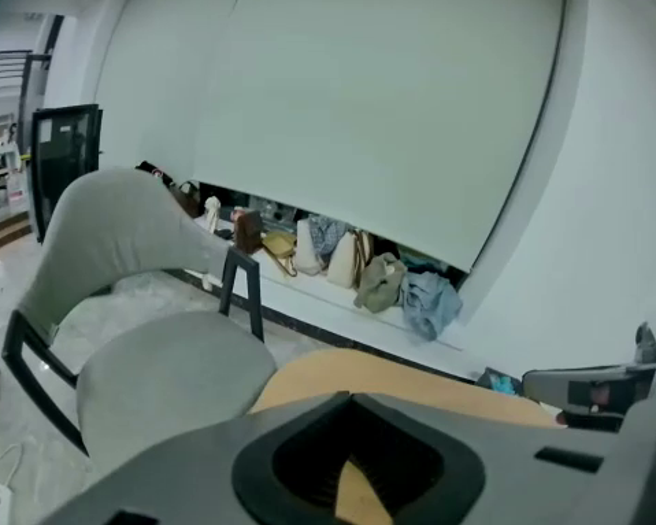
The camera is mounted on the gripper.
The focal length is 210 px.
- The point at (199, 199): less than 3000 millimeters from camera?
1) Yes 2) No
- 1)
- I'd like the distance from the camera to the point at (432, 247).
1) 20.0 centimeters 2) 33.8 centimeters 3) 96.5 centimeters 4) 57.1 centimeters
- 3)
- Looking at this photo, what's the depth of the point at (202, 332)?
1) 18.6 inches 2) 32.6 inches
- 1)
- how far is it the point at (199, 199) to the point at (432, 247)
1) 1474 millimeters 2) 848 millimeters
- 1)
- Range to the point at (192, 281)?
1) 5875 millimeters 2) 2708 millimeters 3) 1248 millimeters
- 3)
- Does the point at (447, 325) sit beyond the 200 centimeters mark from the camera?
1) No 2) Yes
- 1)
